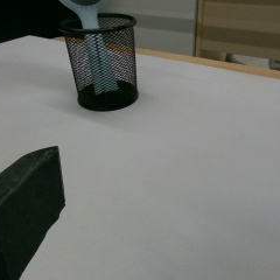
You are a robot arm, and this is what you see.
the cup located at (x=104, y=62) or pixel (x=244, y=51) in front: The cup located at (x=104, y=62).
depth of pixel (x=169, y=181): 217 mm.
distance camera to pixel (x=270, y=13): 1195 mm.
depth order pixel (x=174, y=129) vs pixel (x=51, y=266) - farther: Pixel (x=174, y=129).
depth to pixel (x=260, y=209): 186 mm.
distance the cup located at (x=104, y=62) to pixel (x=174, y=129): 109 mm.
distance from camera to pixel (x=117, y=36): 275 mm.
Euclidean distance pixel (x=51, y=266) to pixel (x=260, y=209): 151 mm.
